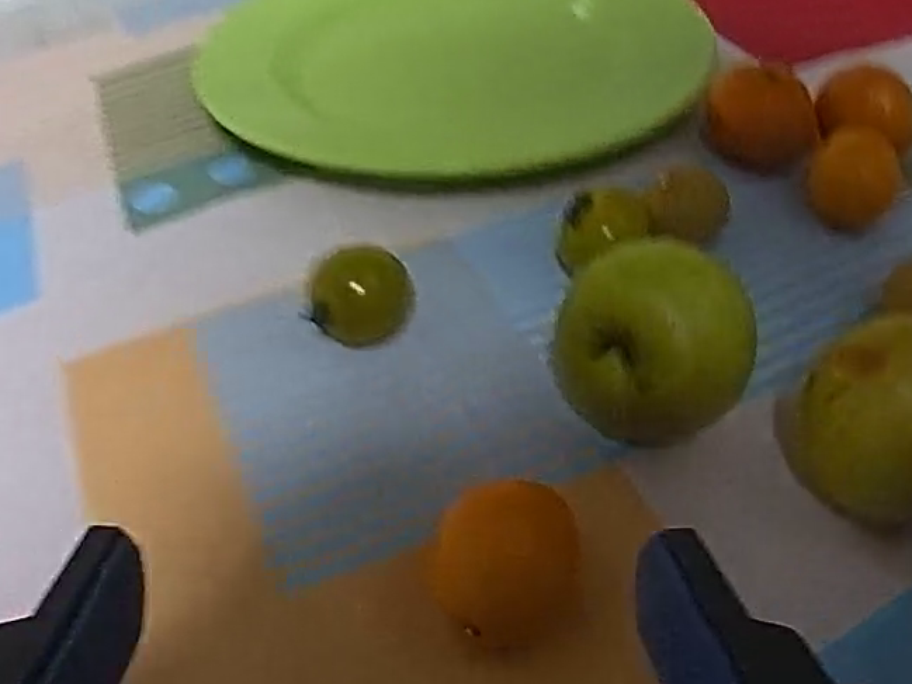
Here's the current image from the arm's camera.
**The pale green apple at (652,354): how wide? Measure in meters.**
~0.047 meters

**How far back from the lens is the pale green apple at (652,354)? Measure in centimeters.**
~18.3 centimeters

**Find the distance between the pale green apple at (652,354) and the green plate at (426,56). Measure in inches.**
~8.6 inches

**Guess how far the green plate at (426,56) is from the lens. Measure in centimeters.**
~36.1 centimeters

